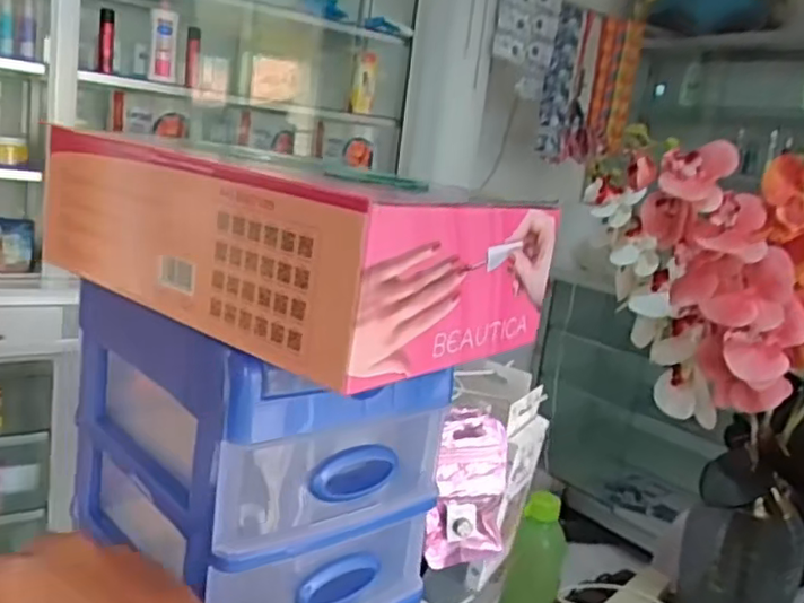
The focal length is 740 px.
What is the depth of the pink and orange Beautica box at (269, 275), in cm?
34.8
